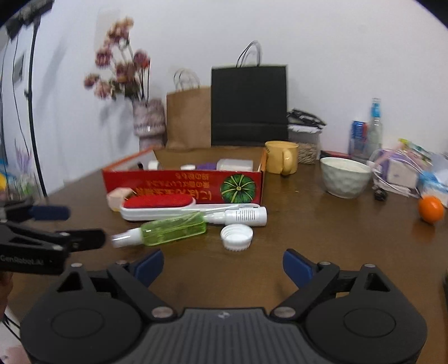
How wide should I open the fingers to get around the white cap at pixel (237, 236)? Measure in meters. 0.041
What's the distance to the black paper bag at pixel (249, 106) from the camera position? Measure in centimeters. 60.9
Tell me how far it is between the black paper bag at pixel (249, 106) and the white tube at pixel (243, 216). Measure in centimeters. 45.2
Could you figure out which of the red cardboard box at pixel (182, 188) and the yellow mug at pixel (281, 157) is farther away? yellow mug
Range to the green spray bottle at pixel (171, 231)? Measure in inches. 10.5
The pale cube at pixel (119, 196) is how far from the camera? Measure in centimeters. 35.1
